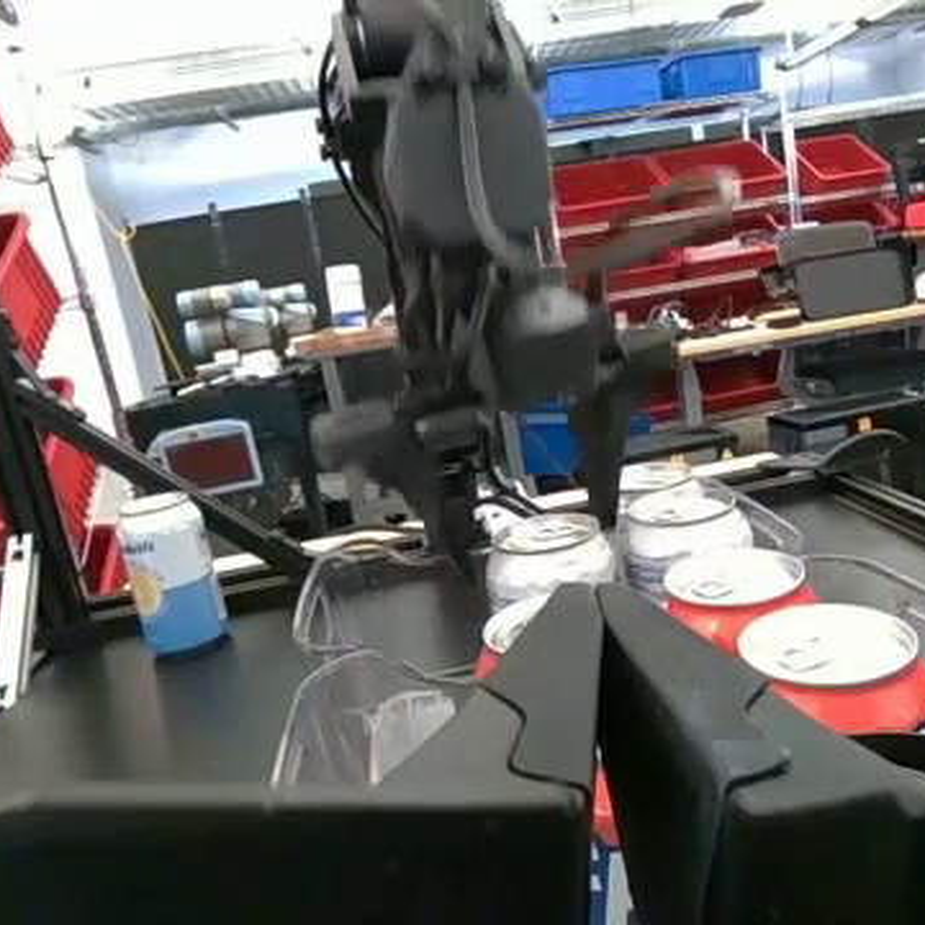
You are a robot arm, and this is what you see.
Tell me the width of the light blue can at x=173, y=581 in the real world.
6.0cm.

